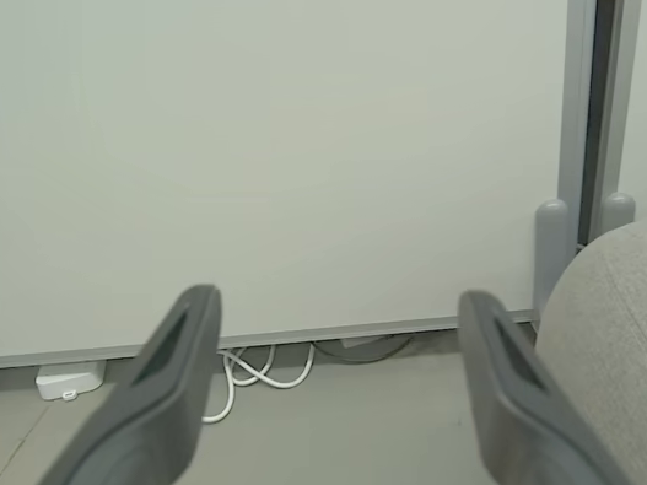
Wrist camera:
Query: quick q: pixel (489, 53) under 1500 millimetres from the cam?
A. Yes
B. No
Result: A. Yes
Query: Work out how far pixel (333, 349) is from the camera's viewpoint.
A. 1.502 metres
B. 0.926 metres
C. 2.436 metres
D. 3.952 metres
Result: B. 0.926 metres
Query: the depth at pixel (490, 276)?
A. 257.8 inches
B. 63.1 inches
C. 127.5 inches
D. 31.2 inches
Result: D. 31.2 inches
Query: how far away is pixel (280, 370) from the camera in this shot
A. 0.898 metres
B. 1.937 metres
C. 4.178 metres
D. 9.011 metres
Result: A. 0.898 metres
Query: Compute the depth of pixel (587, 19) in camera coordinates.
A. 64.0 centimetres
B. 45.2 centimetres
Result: A. 64.0 centimetres
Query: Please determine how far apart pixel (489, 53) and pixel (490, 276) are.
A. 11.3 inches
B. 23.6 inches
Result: A. 11.3 inches
